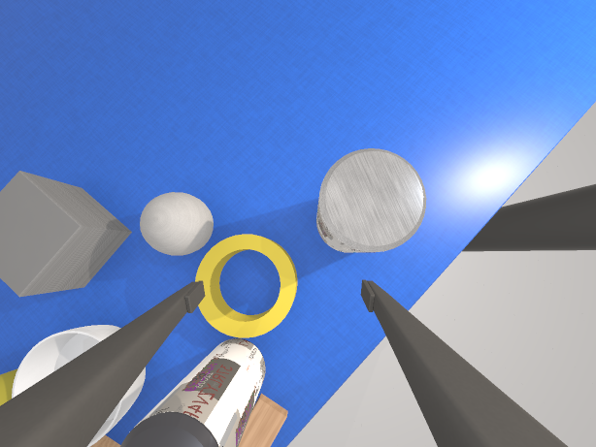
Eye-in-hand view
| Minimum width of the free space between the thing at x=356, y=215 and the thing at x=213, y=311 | 1.7 inches |
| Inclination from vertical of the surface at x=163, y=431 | 89 deg |
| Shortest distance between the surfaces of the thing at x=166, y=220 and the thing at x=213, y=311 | 0.3 inches |
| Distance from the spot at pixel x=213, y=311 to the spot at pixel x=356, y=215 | 7.2 inches |
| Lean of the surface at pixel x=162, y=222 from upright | 80 deg |
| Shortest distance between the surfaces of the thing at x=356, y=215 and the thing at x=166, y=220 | 4.4 inches |
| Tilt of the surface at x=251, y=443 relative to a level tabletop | 0 deg |
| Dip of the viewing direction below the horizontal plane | 81 deg |
